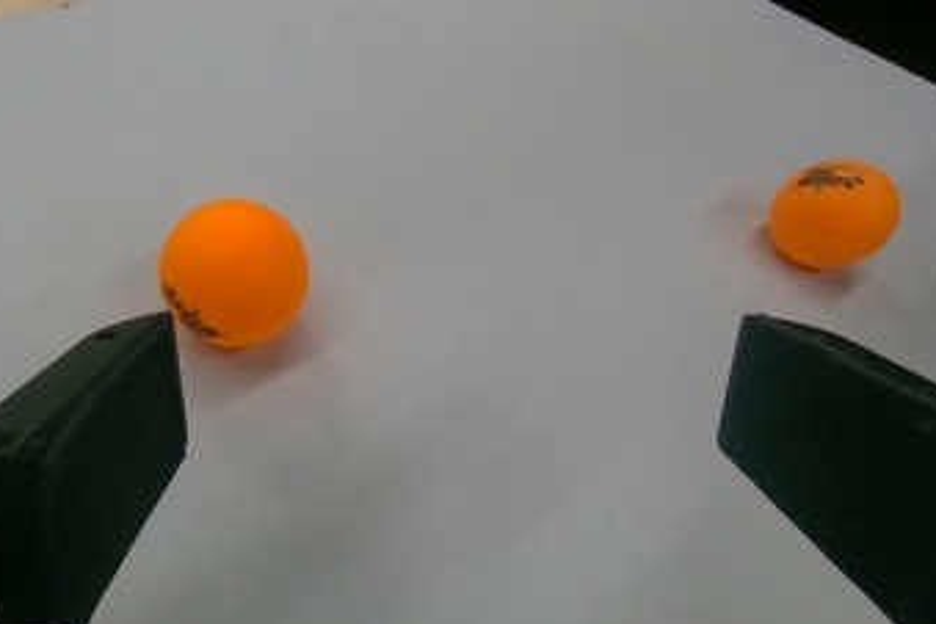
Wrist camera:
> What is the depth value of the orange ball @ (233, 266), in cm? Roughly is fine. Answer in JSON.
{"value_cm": 15}
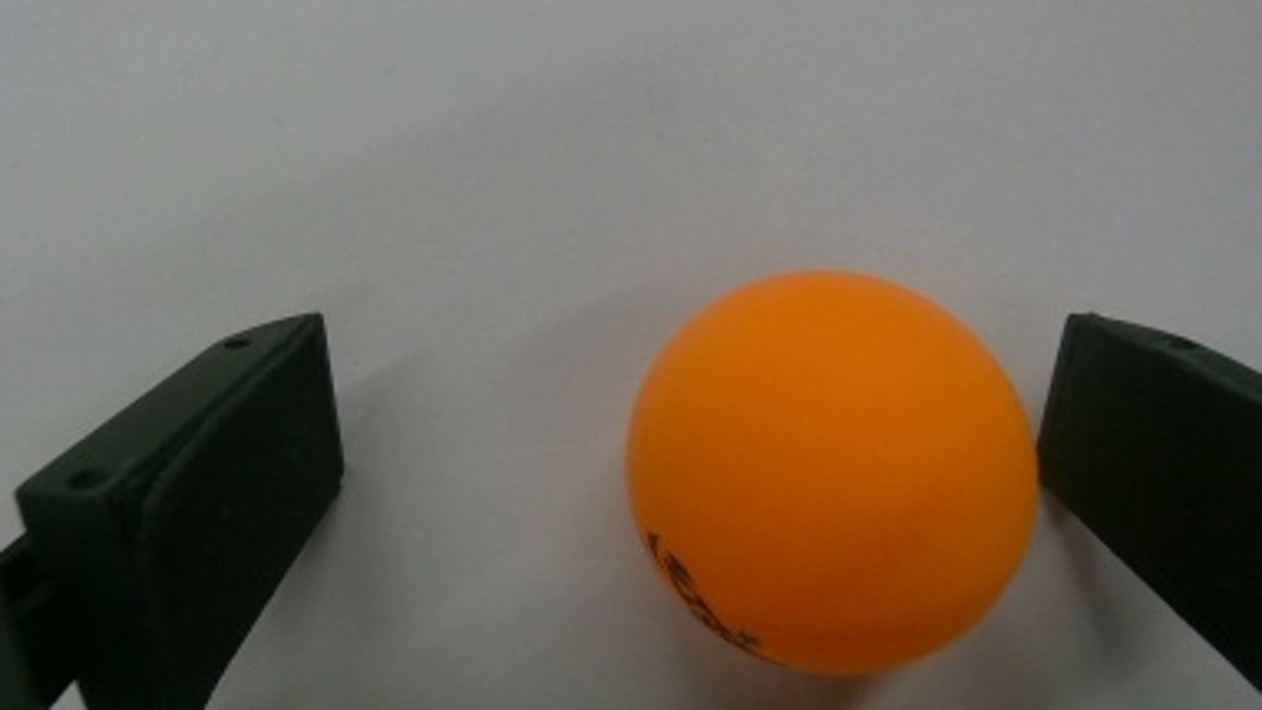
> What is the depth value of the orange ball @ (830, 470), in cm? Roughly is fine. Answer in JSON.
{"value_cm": 6}
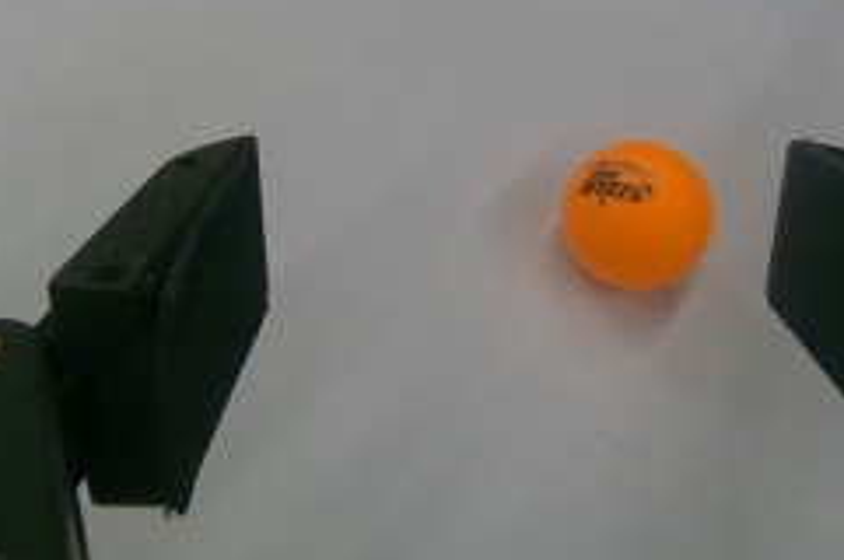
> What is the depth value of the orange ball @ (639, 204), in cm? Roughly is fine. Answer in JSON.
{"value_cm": 19}
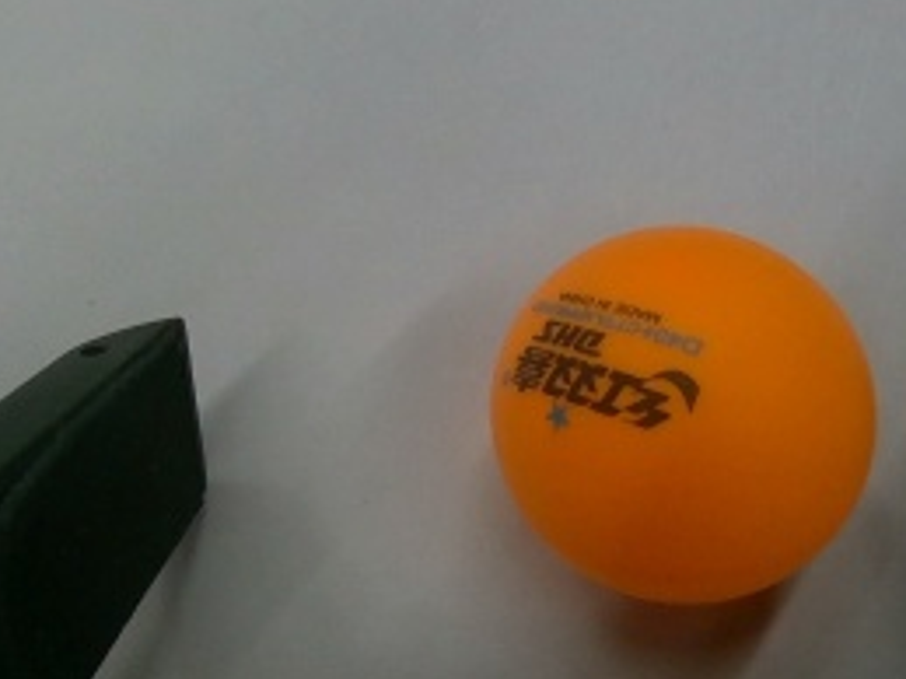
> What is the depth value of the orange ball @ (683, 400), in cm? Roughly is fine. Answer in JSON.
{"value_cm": 7}
